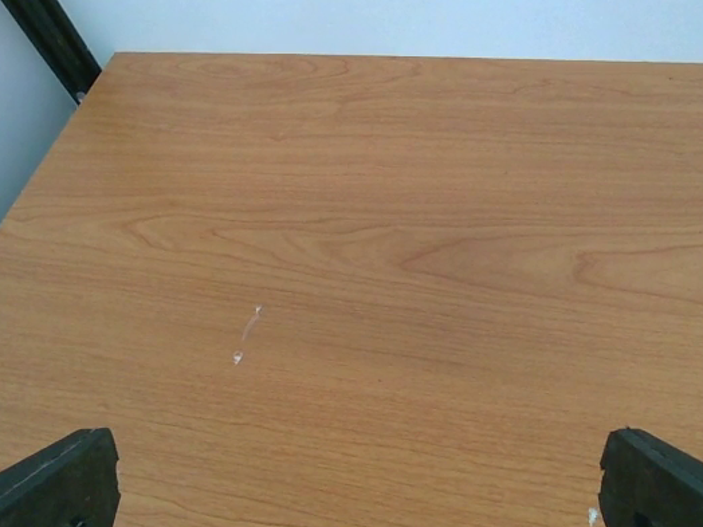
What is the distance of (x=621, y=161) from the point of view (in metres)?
0.36

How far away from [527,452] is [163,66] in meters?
0.45

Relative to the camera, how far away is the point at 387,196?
14.47 inches

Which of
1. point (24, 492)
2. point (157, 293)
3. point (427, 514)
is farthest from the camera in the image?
point (157, 293)

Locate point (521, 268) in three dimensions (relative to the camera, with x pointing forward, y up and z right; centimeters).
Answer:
(32.3, -0.3, 10.5)

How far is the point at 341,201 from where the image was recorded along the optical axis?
1.212ft

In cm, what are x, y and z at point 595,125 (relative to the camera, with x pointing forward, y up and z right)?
(38.1, 10.1, 17.8)

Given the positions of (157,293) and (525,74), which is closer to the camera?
(157,293)

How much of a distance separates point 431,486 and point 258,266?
0.17m

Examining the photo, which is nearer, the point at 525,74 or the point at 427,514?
the point at 427,514

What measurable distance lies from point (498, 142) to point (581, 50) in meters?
0.12

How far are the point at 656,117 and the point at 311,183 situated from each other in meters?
0.26

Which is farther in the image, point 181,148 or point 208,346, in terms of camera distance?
point 181,148

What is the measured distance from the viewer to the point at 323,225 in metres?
0.36

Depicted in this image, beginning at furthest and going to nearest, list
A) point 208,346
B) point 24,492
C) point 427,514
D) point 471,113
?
point 471,113 > point 208,346 > point 427,514 > point 24,492

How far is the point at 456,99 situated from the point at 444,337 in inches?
8.11

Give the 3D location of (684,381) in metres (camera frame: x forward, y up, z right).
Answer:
(0.273, -0.063, 0.177)

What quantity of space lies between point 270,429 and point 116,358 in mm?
112

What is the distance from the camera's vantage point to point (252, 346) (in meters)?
0.32

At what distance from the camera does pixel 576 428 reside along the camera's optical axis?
10.51 inches

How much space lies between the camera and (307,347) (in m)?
0.31

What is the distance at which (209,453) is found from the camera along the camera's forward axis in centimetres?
28.3

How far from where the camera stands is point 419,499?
258 mm
